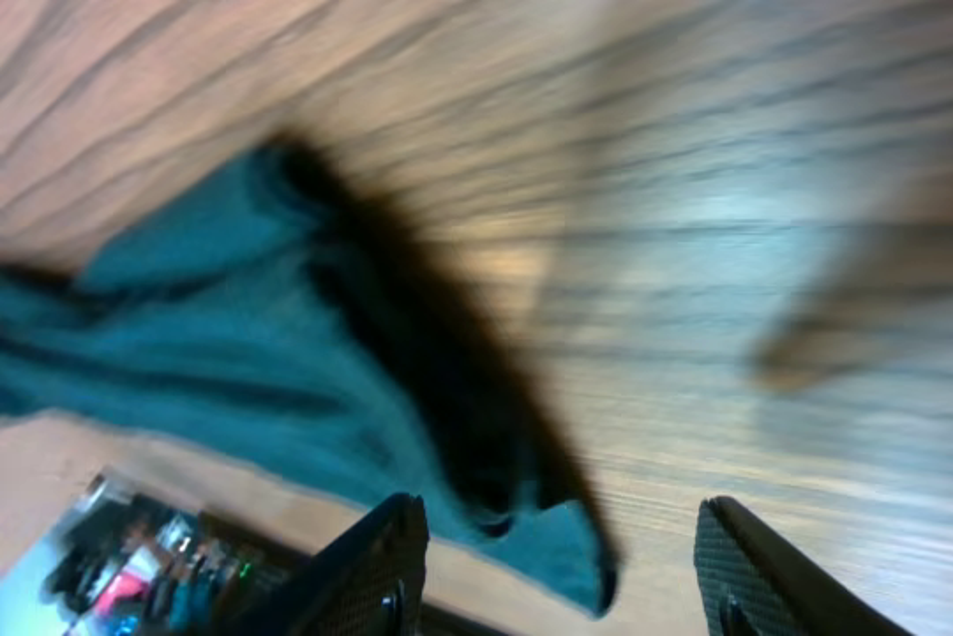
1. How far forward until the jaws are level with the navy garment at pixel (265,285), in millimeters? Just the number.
41
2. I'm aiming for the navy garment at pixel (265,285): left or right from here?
left
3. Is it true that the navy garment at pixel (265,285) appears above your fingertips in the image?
yes
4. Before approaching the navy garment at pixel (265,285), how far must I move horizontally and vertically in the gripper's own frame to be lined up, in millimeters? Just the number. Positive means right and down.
-63, -26
